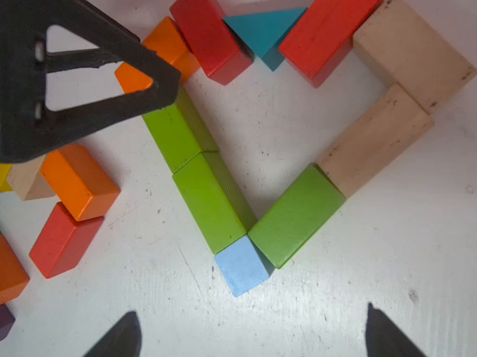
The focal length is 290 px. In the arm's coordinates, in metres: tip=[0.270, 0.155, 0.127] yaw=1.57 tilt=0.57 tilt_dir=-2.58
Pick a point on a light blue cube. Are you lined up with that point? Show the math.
Light blue cube: at (245, 266)
Where the gripper would land: (312, 239)
Gap right in the picture ≈ -0.042 m
Gap up in the picture ≈ -0.015 m
Picture right, in the arm's axes = (cos(yaw), sin(yaw)) = (cos(1.57), sin(1.57)) = (0.001, 1.000)
Picture up, in the arm's axes = (-sin(yaw), cos(yaw)) = (-1.000, 0.001)
Move = gap right × picture right + gap up × picture up = -0.042 × (0.001, 1.000) + (-0.015) × (-1.000, 0.001) = (0.015, -0.042) m
Goal = tip + move = (0.270, 0.155) + (0.015, -0.042) = (0.285, 0.113) m
Distance to move = √(0.015² + (-0.042)²) = 0.045 m
Lined up (within 0.02 m)? 0.045 ≥ 0.02, so no
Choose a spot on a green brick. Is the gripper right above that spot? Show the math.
Green brick: at (311, 198)
Where the gripper would land: (312, 239)
Gap right in the picture ≈ 0.003 m
Gap up in the picture ≈ 0.030 m
Picture right, in the arm's axes = (cos(yaw), sin(yaw)) = (cos(1.57), sin(1.57)) = (0.001, 1.000)
Picture up, in the arm's axes = (-sin(yaw), cos(yaw)) = (-1.000, 0.001)
Move = gap right × picture right + gap up × picture up = 0.003 × (0.001, 1.000) + 0.030 × (-1.000, 0.001) = (-0.030, 0.003) m
Goal = tip + move = (0.270, 0.155) + (-0.030, 0.003) = (0.240, 0.158) m
Distance to move = √((-0.030)² + 0.003²) = 0.030 m
Lined up (within 0.02 m)? 0.030 ≥ 0.02, so no
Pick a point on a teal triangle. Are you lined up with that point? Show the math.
Teal triangle: at (262, 29)
Where the gripper would land: (312, 239)
Gap right in the picture ≈ -0.029 m
Gap up in the picture ≈ 0.132 m
Picture right, in the arm's axes = (cos(yaw), sin(yaw)) = (cos(1.57), sin(1.57)) = (0.001, 1.000)
Picture up, in the arm's axes = (-sin(yaw), cos(yaw)) = (-1.000, 0.001)
Move = gap right × picture right + gap up × picture up = -0.029 × (0.001, 1.000) + 0.132 × (-1.000, 0.001) = (-0.132, -0.029) m
Goal = tip + move = (0.270, 0.155) + (-0.132, -0.029) = (0.138, 0.126) m
Distance to move = √((-0.132)² + (-0.029)²) = 0.135 m
Lined up (within 0.02 m)? 0.135 ≥ 0.02, so no
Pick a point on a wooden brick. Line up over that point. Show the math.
Wooden brick: at (395, 123)
Where the gripper would land: (312, 239)
Gap right in the picture ≈ 0.050 m
Gap up in the picture ≈ 0.072 m
Picture right, in the arm's axes = (cos(yaw), sin(yaw)) = (cos(1.57), sin(1.57)) = (0.001, 1.000)
Picture up, in the arm's axes = (-sin(yaw), cos(yaw)) = (-1.000, 0.001)
Move = gap right × picture right + gap up × picture up = 0.050 × (0.001, 1.000) + 0.072 × (-1.000, 0.001) = (-0.072, 0.050) m
Goal = tip + move = (0.270, 0.155) + (-0.072, 0.050) = (0.198, 0.205) m
Distance to move = √((-0.072)² + 0.050²) = 0.088 m
Already lined up (within 0.02 m)? 0.088 ≥ 0.02, so no
